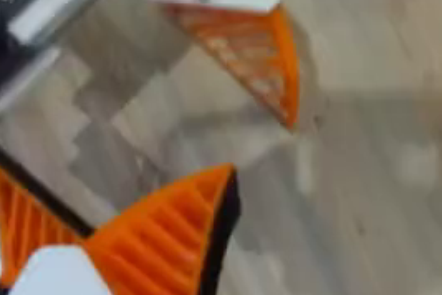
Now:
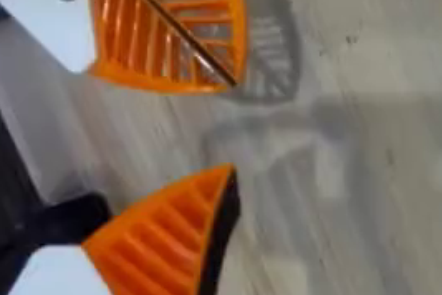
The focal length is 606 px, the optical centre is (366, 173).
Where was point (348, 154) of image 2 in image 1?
[319, 226]
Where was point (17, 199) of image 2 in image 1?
out of view
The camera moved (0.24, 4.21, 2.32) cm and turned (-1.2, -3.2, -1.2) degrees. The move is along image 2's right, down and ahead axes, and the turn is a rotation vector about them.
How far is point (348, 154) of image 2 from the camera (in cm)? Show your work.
Same point in image 1: (319, 226)
Lens distortion: small
With the camera's turn undone = (319, 226) rotated by (1.2, 3.2, 1.2) degrees = (352, 212)
Shift in y = 212 − 154 = 58 px
Pixels from centre = 212 − 173 = 39 px
Depth = (focal length × move down − pixels from centre × move ahead) / shift = (606 × 4.21 − 39 × 2.32) / 58 = (2551.26 − 90.48) / 58 = 2460.78 / 58 = 42.4 cm
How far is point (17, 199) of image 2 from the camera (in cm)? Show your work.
Same point in image 1: out of view, so can't triangulate
Depth ≈ 137.7 cm
